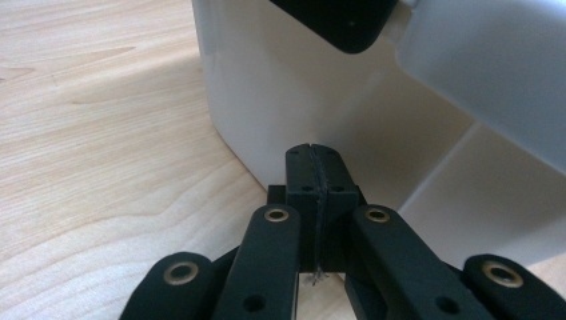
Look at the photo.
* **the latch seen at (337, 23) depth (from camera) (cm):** 6.7
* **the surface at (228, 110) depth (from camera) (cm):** 16.7
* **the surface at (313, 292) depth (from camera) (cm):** 13.8
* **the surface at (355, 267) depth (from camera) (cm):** 7.6
